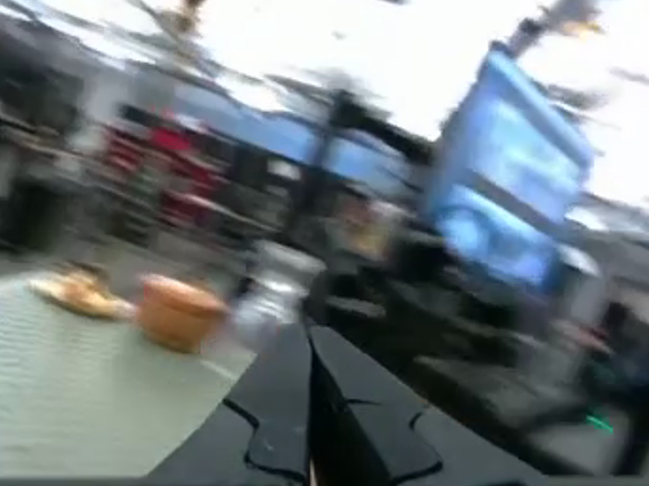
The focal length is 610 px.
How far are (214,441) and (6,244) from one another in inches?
148.67

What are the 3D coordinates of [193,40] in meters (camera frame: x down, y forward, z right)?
(-1.375, 4.094, -0.893)

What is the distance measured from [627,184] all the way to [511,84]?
3.18 metres

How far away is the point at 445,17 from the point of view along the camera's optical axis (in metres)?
3.88

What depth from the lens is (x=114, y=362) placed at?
33.8cm

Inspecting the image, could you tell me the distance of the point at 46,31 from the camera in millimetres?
4095

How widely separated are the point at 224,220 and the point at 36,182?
1.20 meters

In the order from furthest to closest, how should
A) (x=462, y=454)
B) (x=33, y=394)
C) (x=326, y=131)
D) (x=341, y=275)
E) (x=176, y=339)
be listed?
1. (x=326, y=131)
2. (x=341, y=275)
3. (x=176, y=339)
4. (x=33, y=394)
5. (x=462, y=454)

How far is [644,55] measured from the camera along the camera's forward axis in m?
3.77

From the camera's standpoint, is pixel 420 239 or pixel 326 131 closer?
pixel 420 239

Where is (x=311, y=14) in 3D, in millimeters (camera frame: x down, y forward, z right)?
(-1475, 3973, -96)

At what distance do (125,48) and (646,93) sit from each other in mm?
3304

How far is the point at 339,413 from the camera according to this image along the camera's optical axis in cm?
7.9

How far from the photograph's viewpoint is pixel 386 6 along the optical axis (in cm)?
391.6

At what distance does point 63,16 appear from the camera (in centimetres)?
411.0

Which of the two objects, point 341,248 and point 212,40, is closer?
point 341,248

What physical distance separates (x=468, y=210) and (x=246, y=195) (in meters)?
3.02

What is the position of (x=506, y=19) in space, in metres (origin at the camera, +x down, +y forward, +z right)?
(-1.347, 3.850, 1.080)

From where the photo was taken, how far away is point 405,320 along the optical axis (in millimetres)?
590

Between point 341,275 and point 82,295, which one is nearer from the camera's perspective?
point 82,295

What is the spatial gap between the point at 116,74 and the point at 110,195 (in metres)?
0.85

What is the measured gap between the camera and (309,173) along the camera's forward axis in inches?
49.87

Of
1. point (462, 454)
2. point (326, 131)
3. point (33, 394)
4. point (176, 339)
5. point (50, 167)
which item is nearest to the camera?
point (462, 454)
